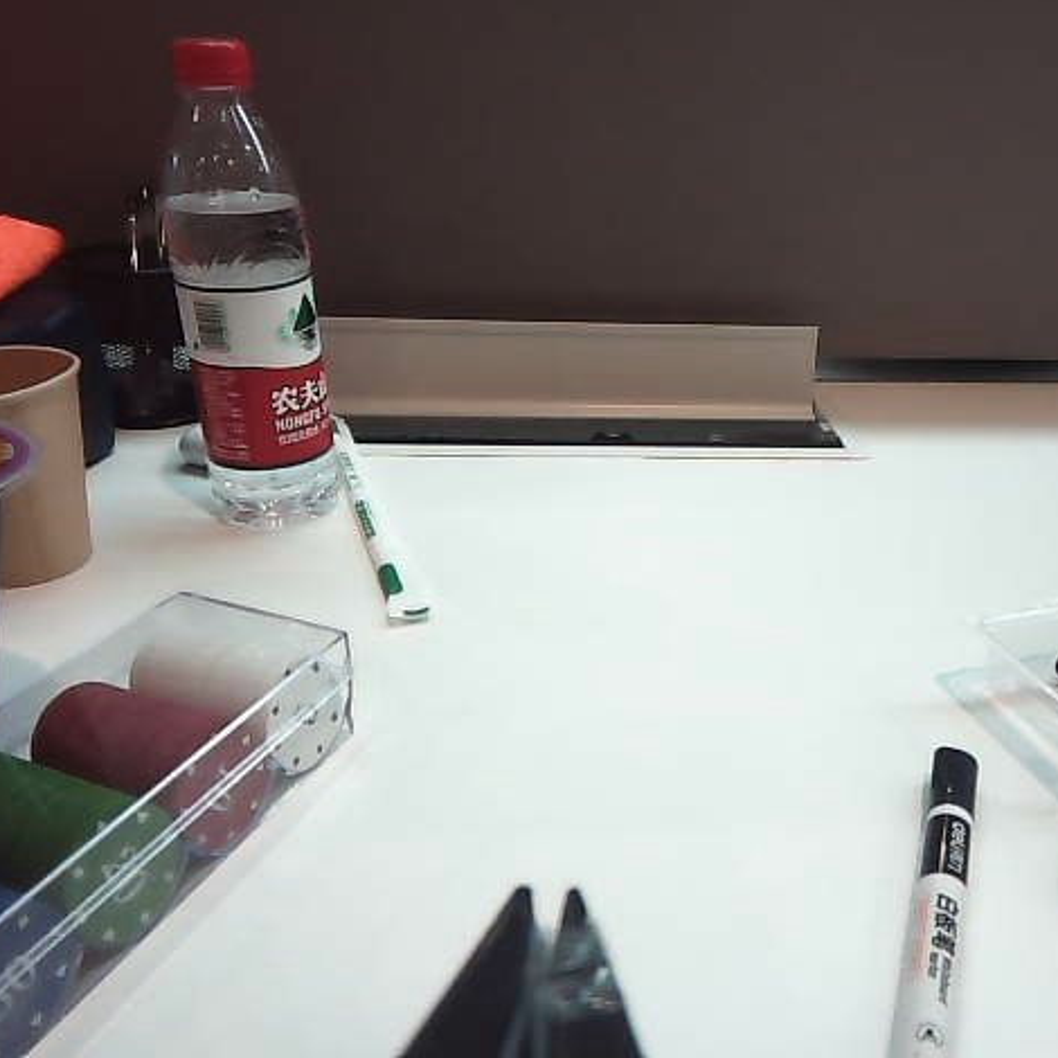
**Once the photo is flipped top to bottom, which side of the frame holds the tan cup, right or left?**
left

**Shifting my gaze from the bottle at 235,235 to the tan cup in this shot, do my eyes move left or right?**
left

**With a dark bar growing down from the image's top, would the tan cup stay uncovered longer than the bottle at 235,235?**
yes

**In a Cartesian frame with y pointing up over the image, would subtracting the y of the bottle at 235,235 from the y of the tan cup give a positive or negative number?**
negative

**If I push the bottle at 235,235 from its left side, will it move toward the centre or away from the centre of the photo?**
toward the centre

